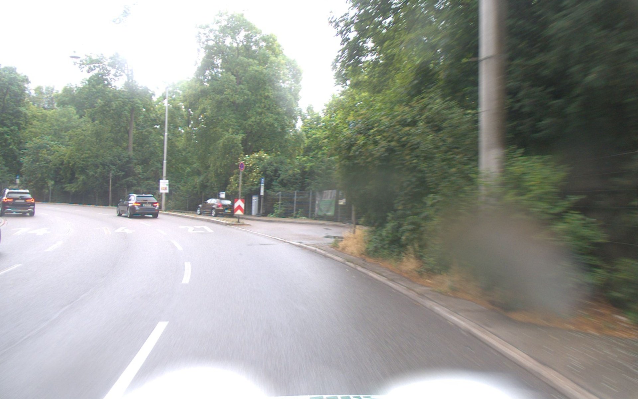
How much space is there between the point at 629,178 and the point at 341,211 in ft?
86.3

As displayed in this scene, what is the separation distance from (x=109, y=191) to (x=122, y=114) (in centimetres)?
826

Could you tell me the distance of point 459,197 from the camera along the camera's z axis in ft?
29.8

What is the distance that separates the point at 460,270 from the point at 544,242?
226cm

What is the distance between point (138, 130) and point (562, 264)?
7133 centimetres

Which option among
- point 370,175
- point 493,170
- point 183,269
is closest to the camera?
point 493,170

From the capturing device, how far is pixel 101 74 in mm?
59546

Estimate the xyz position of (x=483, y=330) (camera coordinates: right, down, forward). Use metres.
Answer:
(1.78, 1.43, 6.00)

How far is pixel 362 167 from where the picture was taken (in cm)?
1319

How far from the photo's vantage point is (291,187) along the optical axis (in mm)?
41892

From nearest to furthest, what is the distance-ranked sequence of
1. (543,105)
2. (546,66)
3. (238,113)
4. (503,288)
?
(503,288) < (543,105) < (546,66) < (238,113)

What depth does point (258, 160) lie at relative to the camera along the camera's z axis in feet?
152

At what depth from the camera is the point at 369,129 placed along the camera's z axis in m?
12.9

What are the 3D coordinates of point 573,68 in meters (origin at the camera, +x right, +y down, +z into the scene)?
(3.34, -1.63, 7.18)

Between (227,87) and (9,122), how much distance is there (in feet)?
146

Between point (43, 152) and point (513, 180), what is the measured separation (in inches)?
2768

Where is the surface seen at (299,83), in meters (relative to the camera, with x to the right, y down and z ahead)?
(-2.57, -11.20, 55.94)

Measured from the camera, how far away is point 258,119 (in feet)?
159

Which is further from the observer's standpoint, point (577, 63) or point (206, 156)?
point (206, 156)

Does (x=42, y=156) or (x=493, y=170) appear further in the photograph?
(x=42, y=156)

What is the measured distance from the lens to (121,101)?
59582 millimetres

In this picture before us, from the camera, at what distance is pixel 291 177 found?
41.7 m

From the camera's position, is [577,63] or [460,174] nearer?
[577,63]
